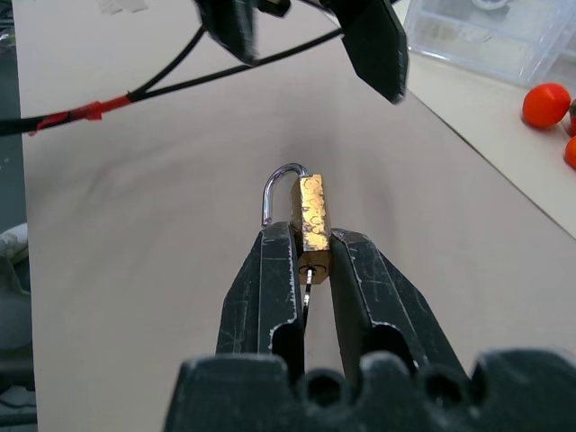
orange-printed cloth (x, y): no orange-printed cloth in this image
small brass padlock position in the image: column 310, row 213
range to the point at column 387, row 52 (inches): 6.4
